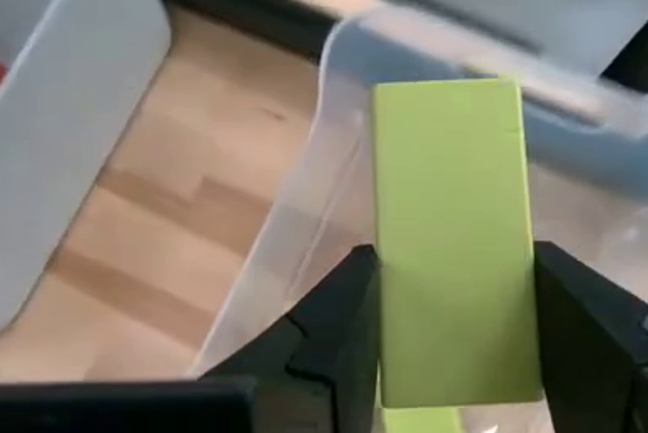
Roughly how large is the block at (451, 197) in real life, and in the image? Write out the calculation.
True size ≈ 6.2 cm
Endpoints: (446, 82), (461, 405)
Apparent size = √((461 - 446)² + (405 - 82)²) = 323 px
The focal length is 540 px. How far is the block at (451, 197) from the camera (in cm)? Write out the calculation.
Depth = focal length · true size / apparent size = 540 · 6.2 / 323 = 10.4 cm
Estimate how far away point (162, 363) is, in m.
0.238
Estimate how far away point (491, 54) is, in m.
0.199
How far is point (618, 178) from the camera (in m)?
0.237
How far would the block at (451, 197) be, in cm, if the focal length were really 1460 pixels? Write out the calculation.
Depth = focal length · true size / apparent size = 1460 · 6.2 / 323 = 28.0 cm
